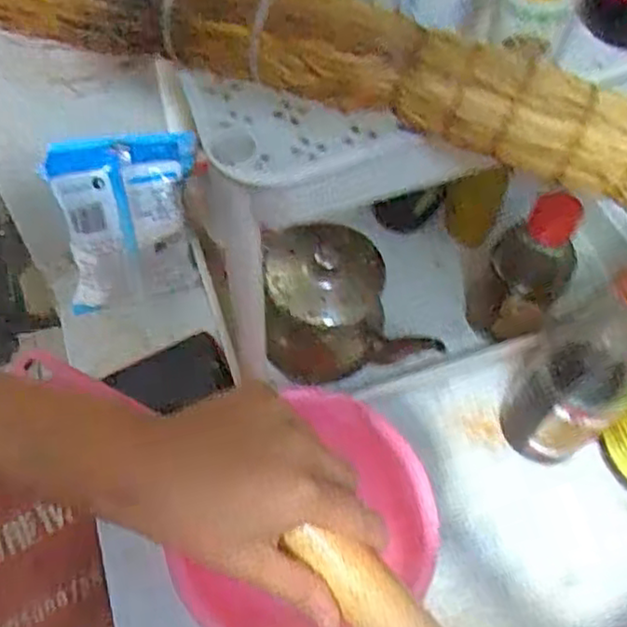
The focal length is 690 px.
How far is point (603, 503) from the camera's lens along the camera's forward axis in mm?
525

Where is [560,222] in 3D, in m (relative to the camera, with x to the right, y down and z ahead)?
(0.163, -0.061, 0.464)

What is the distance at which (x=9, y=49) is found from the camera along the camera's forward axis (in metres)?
0.32

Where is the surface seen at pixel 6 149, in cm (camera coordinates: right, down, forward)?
(-24.3, -13.0, 52.3)

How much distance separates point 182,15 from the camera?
26.4 centimetres

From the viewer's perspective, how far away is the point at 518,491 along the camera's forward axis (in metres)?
0.54

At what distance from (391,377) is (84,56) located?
0.33 meters

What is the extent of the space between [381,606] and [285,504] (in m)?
0.07

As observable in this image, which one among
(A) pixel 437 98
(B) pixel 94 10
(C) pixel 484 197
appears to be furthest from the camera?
(C) pixel 484 197

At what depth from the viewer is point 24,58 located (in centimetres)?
31.9

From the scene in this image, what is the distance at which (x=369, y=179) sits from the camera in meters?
0.29

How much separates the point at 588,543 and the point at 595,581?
0.085ft

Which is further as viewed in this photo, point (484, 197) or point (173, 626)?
point (484, 197)

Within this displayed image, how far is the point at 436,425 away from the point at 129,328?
0.27m

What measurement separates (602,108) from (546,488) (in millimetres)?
364

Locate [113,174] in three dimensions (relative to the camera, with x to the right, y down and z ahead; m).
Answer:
(-0.146, -0.101, 0.486)

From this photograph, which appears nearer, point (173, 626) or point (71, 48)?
point (71, 48)

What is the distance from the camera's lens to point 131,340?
23.92 inches

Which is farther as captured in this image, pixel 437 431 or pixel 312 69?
pixel 437 431

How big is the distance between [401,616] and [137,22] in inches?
11.16

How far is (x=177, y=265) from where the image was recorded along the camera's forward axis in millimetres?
553

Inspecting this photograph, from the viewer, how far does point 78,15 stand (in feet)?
0.91

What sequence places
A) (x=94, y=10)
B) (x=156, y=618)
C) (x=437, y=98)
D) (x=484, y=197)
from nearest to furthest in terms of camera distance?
1. (x=437, y=98)
2. (x=94, y=10)
3. (x=156, y=618)
4. (x=484, y=197)
